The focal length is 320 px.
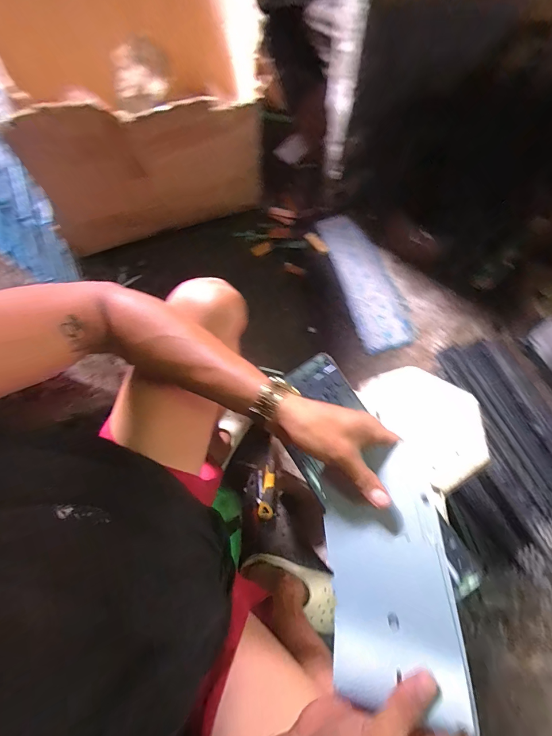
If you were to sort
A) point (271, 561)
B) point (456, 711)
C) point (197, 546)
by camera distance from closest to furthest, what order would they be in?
point (456, 711) → point (197, 546) → point (271, 561)

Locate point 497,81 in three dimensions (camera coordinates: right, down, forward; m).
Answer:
(0.484, -0.625, 0.688)

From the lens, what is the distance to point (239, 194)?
79.7 centimetres

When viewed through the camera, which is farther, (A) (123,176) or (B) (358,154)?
(B) (358,154)

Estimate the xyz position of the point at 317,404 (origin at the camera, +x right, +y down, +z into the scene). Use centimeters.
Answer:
(4.3, 3.7, 33.0)

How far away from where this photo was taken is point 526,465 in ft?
2.36

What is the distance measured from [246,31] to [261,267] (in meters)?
0.56

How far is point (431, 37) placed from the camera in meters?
0.60

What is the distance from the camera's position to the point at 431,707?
24.6cm

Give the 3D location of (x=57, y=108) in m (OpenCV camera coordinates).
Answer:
(-0.331, -0.394, 0.493)

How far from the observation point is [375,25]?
0.54 m

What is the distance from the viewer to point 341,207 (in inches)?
35.38

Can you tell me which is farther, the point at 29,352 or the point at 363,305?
the point at 363,305

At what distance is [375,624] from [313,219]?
36.01 inches

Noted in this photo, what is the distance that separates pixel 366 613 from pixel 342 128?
34.42 inches

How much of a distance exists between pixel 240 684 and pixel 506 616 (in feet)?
2.06

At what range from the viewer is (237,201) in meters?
0.82

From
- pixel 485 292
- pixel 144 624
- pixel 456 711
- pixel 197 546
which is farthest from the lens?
pixel 485 292

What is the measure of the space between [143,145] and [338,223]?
0.54 metres

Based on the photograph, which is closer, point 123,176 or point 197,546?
point 197,546

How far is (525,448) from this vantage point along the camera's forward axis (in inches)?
28.65

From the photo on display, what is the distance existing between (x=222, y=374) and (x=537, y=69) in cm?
94.9

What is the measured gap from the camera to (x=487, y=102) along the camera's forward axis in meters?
0.72
